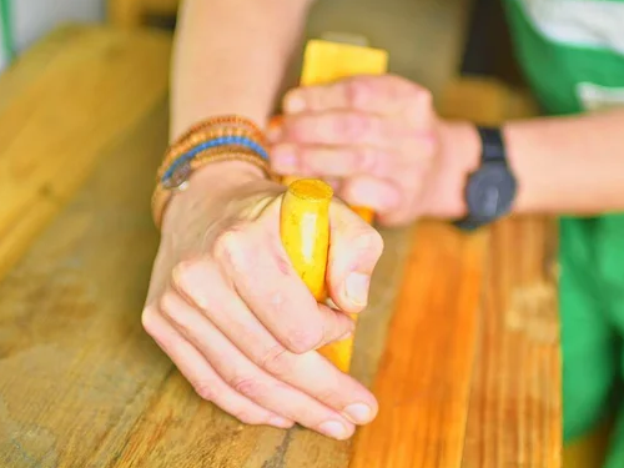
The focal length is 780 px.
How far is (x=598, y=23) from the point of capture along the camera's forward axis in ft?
2.43

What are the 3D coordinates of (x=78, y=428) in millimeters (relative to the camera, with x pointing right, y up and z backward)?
(-151, -125, -500)

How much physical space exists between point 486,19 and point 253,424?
3.17 ft

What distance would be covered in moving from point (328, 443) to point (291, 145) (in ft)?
0.81

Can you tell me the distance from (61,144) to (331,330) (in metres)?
0.44

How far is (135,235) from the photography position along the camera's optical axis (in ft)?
2.25

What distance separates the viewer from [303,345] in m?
0.47

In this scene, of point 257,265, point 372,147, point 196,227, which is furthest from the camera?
point 372,147

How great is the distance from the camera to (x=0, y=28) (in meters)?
0.87

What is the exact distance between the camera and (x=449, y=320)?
65 centimetres

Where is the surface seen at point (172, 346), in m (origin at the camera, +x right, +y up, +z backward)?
(-0.09, -0.07, -0.51)

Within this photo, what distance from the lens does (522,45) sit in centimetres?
88

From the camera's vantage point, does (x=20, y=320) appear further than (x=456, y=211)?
No

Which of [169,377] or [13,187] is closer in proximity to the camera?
[169,377]

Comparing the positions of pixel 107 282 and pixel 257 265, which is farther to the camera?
pixel 107 282

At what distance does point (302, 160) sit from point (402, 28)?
576 millimetres

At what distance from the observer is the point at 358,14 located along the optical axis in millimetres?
1231

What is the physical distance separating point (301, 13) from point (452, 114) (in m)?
0.25

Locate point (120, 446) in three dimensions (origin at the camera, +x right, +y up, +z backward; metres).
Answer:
(-0.12, -0.13, -0.49)

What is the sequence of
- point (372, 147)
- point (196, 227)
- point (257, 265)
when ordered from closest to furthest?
point (257, 265) < point (196, 227) < point (372, 147)

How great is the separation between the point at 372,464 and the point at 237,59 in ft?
1.19

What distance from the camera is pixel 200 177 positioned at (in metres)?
0.59

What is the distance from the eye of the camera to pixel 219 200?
553mm
